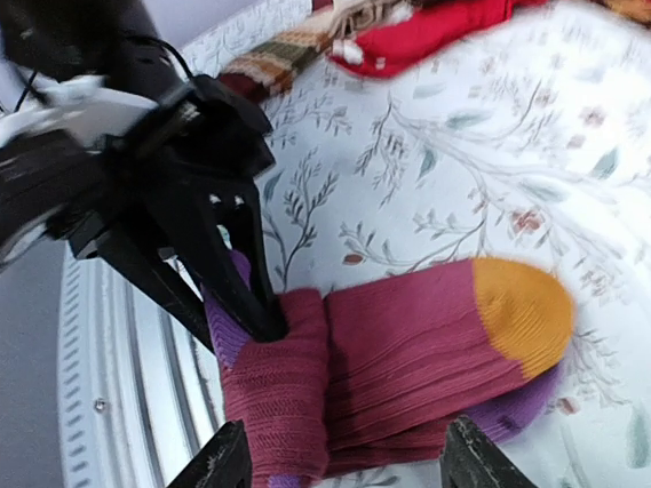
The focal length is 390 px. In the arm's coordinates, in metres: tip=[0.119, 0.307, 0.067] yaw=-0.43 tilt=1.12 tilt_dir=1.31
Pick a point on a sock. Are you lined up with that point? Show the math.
Sock: pixel (391, 47)
Going straight down, the gripper lands at: (393, 453)
Error right in the image ≈ 0.030 m
Error up in the image ≈ 0.281 m
Image right, in the arm's axes = (cos(yaw), sin(yaw)) = (cos(-0.43), sin(-0.43)) = (0.909, -0.417)
Image up, in the arm's axes = (-sin(yaw), cos(yaw)) = (0.417, 0.909)
Move = error right × image right + error up × image up = 0.030 × (0.909, -0.417) + 0.281 × (0.417, 0.909) = (0.144, 0.243) m
New position = tip + move = (0.119, 0.307) + (0.144, 0.243) = (0.263, 0.550) m
Distance to move = √(0.144² + 0.243²) = 0.282 m
Lined up (within 0.02 m)? 0.282 ≥ 0.02, so no
